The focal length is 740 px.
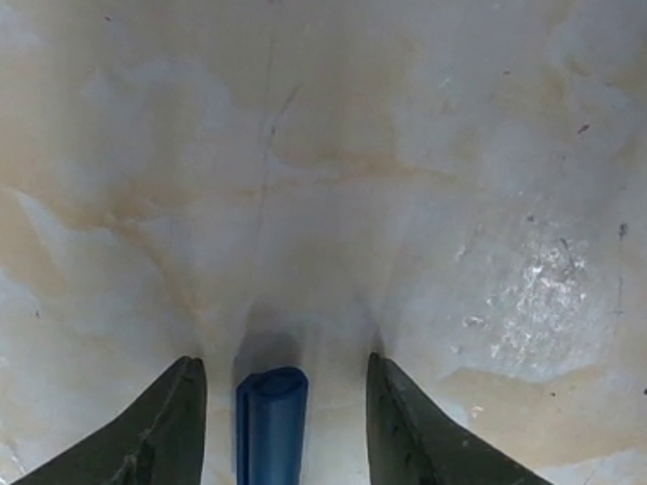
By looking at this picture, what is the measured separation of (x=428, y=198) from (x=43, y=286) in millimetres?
77

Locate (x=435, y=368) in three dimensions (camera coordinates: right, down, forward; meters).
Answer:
(0.022, 0.026, 0.149)

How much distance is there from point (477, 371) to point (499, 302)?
17 mm

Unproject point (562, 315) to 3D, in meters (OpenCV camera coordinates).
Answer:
(0.045, 0.014, 0.142)

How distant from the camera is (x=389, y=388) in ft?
0.41

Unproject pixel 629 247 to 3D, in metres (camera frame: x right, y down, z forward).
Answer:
(0.055, 0.001, 0.135)

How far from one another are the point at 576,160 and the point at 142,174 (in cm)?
7.6

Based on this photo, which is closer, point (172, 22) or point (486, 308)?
point (172, 22)

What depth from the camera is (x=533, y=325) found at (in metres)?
0.14

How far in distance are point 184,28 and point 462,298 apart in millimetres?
70

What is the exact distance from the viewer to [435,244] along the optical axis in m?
0.14

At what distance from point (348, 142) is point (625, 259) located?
0.06 metres

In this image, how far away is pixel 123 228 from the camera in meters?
0.14

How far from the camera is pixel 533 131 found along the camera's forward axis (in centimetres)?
12.6

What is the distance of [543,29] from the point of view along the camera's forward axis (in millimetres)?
119

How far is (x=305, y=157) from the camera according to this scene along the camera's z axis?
13.0 cm

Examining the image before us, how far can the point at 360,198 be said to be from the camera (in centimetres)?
13.3

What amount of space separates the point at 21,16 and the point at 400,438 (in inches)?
3.59

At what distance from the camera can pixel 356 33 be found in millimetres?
120

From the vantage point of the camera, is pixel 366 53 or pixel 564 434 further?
pixel 564 434

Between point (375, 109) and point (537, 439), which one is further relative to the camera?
point (537, 439)
